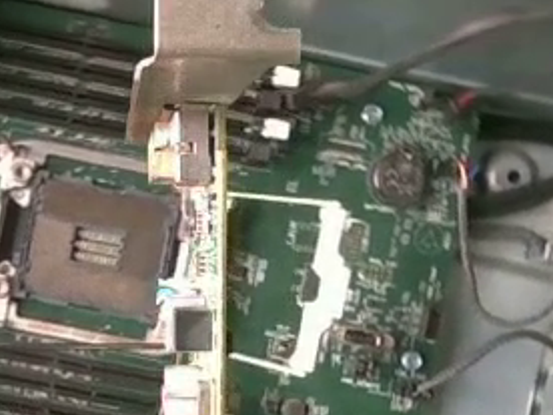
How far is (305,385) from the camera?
322 millimetres

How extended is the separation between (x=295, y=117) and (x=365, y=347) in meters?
0.097

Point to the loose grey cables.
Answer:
(543, 173)

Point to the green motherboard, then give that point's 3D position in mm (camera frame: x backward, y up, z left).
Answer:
(339, 393), at (-325, -76, -25)

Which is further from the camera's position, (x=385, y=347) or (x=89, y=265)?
(x=385, y=347)

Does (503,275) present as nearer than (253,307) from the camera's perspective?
No

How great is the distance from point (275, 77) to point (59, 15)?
90 mm

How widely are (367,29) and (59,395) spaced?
0.180 m

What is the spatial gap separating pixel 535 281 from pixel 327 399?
10.7 centimetres

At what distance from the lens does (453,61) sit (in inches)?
12.41

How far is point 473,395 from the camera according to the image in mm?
353

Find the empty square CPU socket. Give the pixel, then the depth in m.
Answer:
(81, 251), 0.307 m

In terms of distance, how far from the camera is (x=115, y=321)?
308 mm

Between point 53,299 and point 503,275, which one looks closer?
point 53,299

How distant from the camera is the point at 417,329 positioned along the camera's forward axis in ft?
1.094

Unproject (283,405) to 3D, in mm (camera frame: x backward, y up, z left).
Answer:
(-319, -80, -3)

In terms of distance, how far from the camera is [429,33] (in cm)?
29.0

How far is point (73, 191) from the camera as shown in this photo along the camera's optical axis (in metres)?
0.308

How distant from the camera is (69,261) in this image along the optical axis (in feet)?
1.001

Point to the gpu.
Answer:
(203, 293)

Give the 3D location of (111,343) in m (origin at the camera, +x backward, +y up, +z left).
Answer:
(-0.305, -0.054, 0.065)
